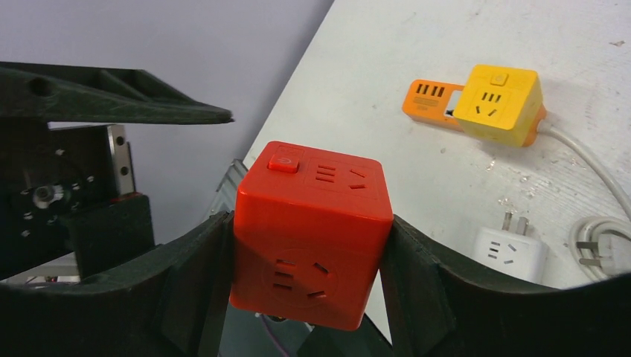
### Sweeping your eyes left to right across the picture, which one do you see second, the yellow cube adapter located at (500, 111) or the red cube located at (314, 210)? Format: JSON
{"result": "the yellow cube adapter"}

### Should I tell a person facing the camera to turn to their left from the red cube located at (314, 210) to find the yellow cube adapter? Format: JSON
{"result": "yes"}

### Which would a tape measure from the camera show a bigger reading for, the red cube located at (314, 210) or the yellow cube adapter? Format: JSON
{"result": "the yellow cube adapter"}

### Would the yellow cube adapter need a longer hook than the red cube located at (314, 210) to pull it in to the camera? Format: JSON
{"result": "yes"}

